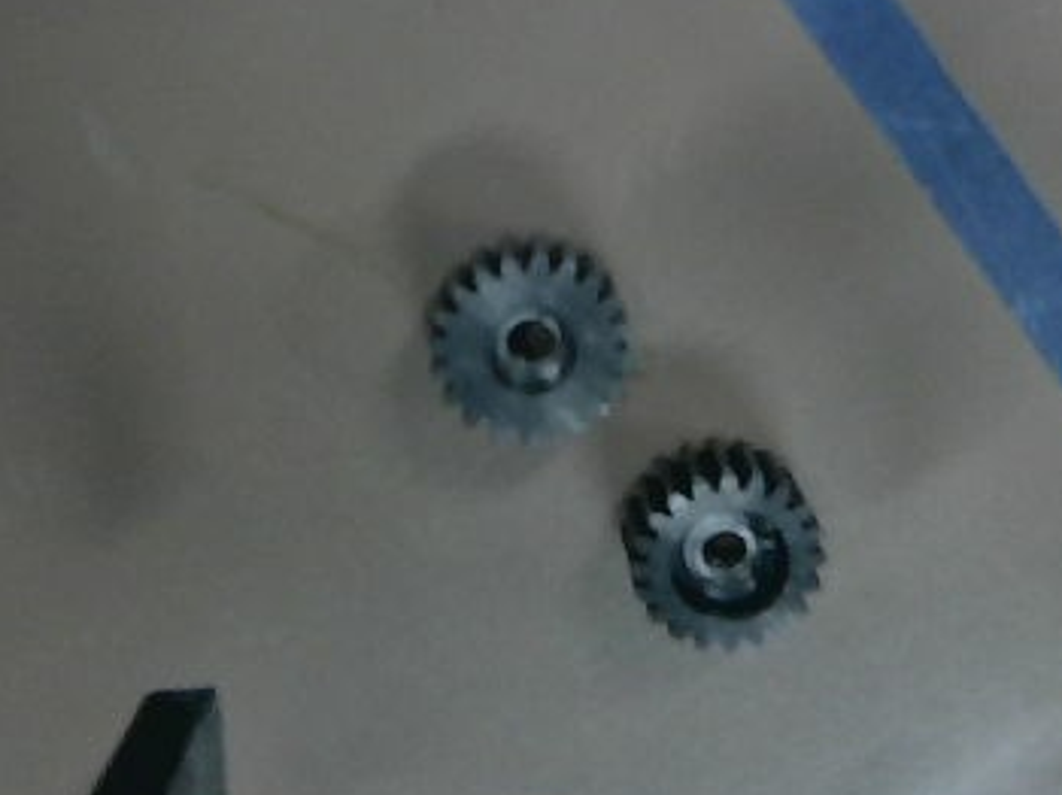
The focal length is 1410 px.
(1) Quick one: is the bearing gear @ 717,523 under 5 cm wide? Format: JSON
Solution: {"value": true}
